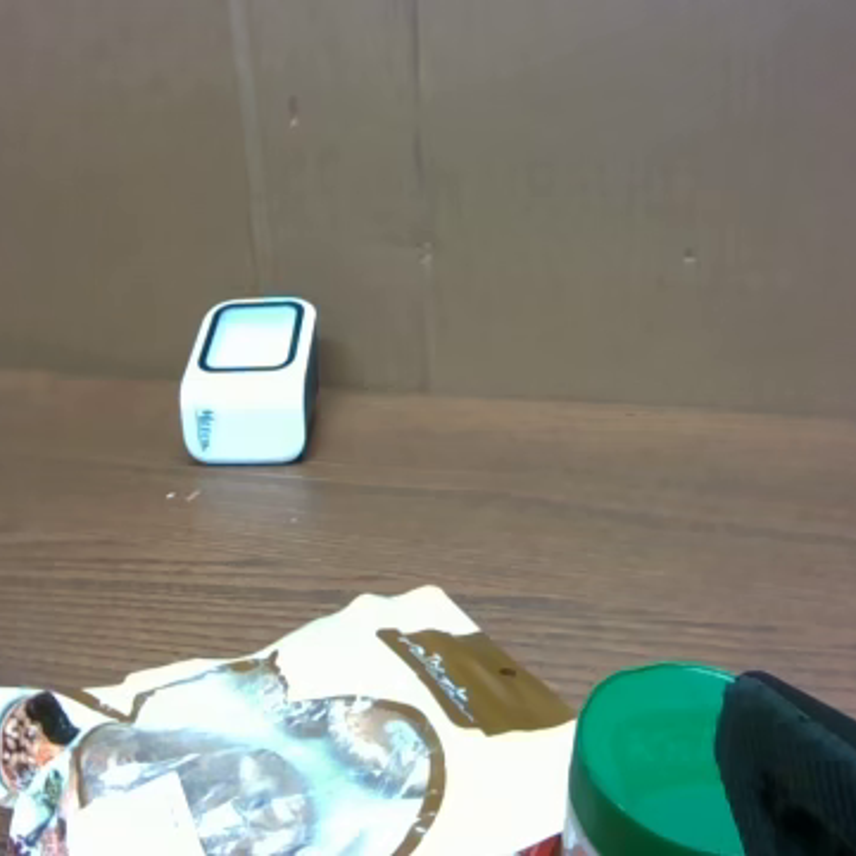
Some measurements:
1. If a bug swapped left and right in a detector, which object would it wrongly call the left one, the green-lidded jar or the white barcode scanner?
The green-lidded jar.
2. Shifting my gaze from the green-lidded jar to the white barcode scanner in this shot, do my eyes move right or left?
Left.
3. Suppose a depth sensor read the green-lidded jar as exactly as far away as the white barcode scanner, and the reading for the white barcode scanner was accurate. Was the reading for the green-lidded jar too high or too low?
Too high.
4. In a NumPy image array indexed as img[row, col] with row 0 at the top, is the row index of the white barcode scanner smaller than that of the green-lidded jar?
Yes.
5. If y counts upward from the bottom of the image, does min(y of the white barcode scanner, y of the green-lidded jar) equal the y of the white barcode scanner?
No.
6. With fake shallow focus locked on the nearest part of the scene, which of the green-lidded jar or the white barcode scanner would look crisper?
The green-lidded jar.
